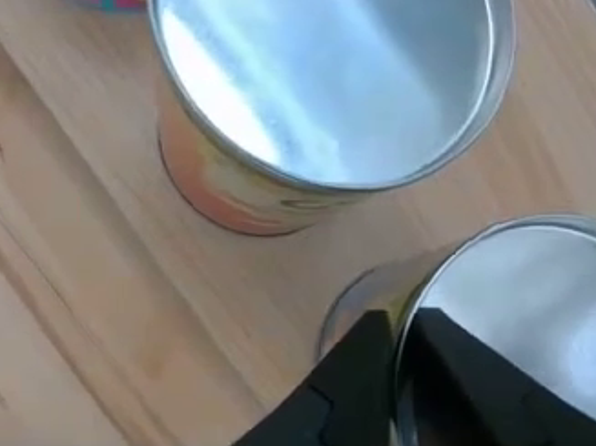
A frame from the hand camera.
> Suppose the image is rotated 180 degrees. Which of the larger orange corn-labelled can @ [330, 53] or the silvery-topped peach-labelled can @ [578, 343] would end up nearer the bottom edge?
The larger orange corn-labelled can
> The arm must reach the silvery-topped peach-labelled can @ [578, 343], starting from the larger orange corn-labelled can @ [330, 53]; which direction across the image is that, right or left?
Right
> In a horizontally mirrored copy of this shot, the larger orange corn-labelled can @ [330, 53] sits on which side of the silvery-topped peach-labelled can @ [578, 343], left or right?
Right
